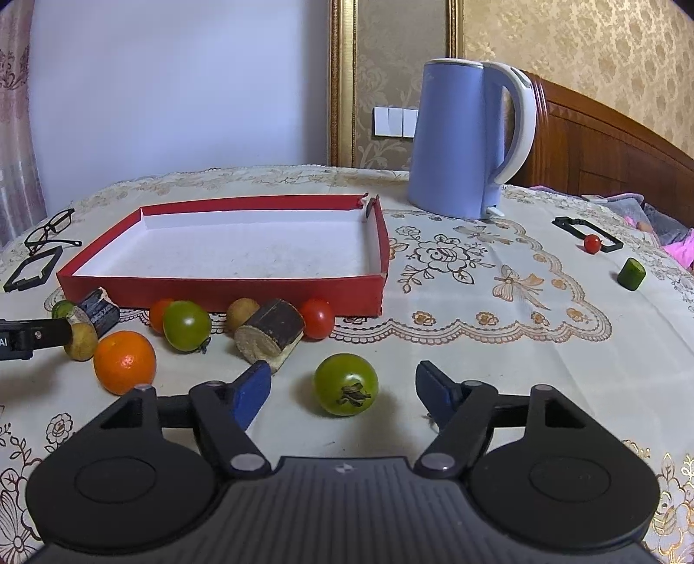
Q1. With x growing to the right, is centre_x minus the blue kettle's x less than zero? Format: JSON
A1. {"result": "yes"}

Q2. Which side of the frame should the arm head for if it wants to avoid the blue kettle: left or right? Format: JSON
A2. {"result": "left"}

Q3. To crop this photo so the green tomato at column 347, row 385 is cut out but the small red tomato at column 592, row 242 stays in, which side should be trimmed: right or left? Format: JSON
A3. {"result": "left"}

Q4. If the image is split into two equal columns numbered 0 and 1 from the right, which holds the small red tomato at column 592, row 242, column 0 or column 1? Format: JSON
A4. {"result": "column 0"}

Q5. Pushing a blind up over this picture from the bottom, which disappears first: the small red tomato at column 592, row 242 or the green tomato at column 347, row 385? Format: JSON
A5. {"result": "the green tomato"}

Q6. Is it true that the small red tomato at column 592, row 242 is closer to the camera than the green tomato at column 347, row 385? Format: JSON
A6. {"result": "no"}

